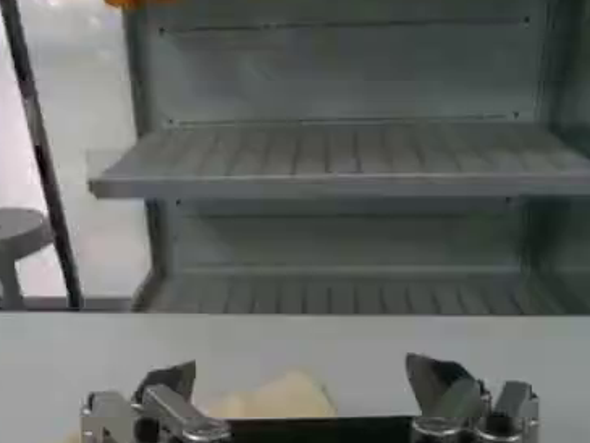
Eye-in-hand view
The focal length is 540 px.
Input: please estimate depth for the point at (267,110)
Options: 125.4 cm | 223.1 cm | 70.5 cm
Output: 125.4 cm
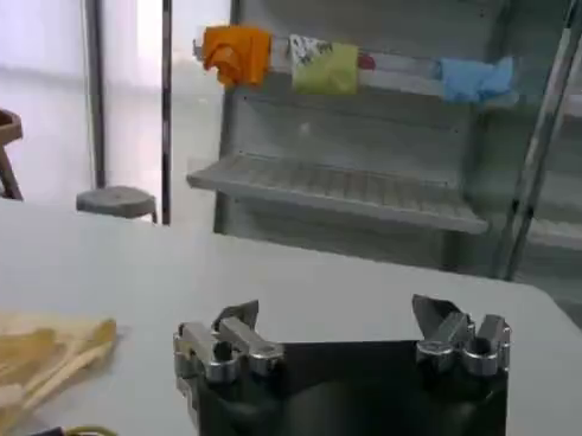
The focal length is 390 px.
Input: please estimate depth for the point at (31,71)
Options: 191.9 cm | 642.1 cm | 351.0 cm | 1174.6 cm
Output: 191.9 cm
